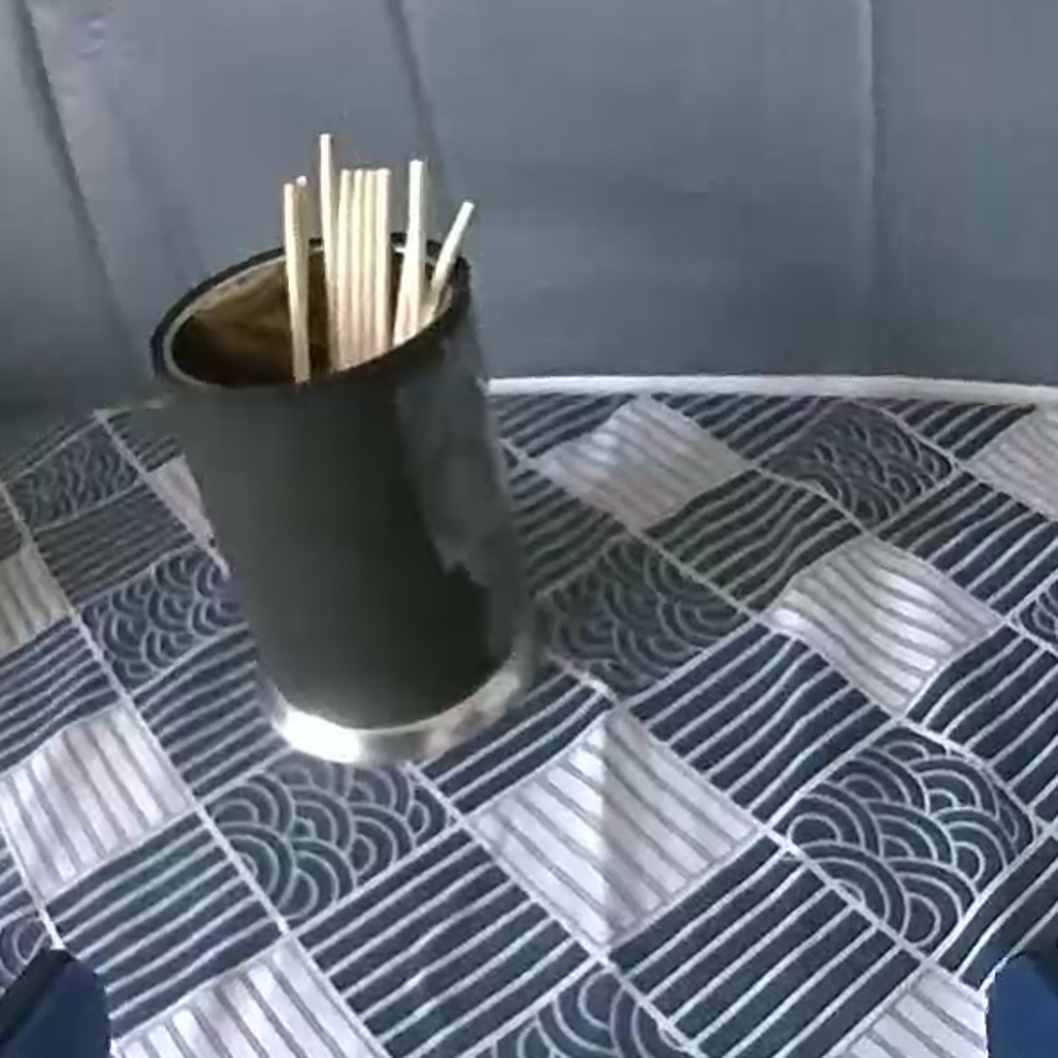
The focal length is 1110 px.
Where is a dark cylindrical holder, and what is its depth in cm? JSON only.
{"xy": [352, 499], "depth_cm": 33.9}
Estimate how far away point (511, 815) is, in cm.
39.3
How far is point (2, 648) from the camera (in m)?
0.489
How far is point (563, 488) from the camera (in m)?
0.516
